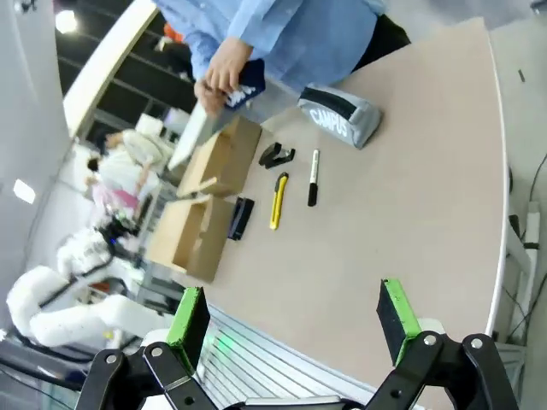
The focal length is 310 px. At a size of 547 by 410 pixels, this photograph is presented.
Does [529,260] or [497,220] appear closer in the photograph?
[497,220]

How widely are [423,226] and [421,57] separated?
329 millimetres

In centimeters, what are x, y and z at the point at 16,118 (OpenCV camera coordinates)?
(-271.4, -98.5, 238.7)

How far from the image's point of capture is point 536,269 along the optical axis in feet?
2.806

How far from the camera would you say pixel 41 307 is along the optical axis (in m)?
0.816

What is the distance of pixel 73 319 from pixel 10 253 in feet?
13.054

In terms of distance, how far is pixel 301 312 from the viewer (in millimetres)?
520

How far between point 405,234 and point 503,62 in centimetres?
156.7

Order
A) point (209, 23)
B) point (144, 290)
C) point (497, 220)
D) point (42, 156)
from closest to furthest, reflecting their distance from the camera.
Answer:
point (497, 220), point (209, 23), point (144, 290), point (42, 156)

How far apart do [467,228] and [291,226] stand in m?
0.374

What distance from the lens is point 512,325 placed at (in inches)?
32.32

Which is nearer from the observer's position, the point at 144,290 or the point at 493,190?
the point at 493,190

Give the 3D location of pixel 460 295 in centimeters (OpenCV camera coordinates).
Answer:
(21.3, 9.6, 30.5)

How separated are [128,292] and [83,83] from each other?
401.2cm

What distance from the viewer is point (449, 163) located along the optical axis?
377mm

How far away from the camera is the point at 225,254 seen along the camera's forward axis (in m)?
0.870

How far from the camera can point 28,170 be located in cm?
326.6

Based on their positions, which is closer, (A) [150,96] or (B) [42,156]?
(B) [42,156]

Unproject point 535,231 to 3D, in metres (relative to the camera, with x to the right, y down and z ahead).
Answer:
(0.996, 0.074, 0.890)

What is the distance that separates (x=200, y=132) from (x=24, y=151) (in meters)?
2.681

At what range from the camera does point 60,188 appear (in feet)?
15.424

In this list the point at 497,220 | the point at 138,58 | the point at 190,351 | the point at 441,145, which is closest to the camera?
the point at 190,351

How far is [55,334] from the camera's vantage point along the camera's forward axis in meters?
0.742
